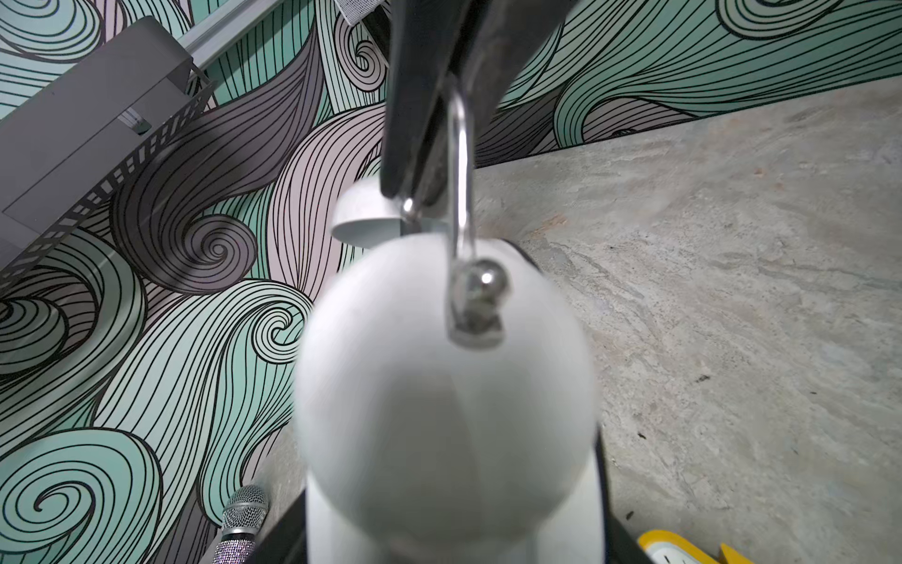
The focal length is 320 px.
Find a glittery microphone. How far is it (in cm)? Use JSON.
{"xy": [249, 504], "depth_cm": 39.0}
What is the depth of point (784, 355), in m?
0.214
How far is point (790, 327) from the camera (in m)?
0.220
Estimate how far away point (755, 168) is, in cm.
29.6
